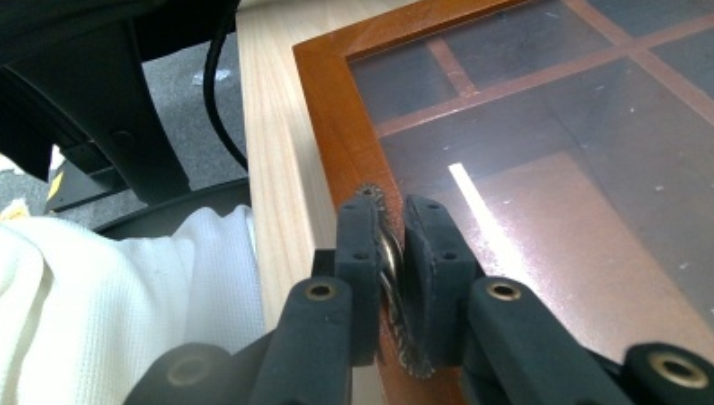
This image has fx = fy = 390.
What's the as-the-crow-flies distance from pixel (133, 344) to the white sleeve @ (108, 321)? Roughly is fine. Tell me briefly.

The actual distance between pixel (133, 344) and the white sleeve @ (108, 321) is close to 2 centimeters.

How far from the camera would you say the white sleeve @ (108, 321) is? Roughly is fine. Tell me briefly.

The estimated depth of the white sleeve @ (108, 321) from the camera is 22 centimeters.

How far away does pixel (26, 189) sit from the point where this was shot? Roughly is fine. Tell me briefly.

Pixel (26, 189) appears at a camera distance of 143 centimeters.

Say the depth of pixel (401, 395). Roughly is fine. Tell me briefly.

Pixel (401, 395) is at a depth of 8 centimeters.

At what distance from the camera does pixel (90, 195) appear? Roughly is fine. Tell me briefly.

The distance from the camera to pixel (90, 195) is 131 centimeters.

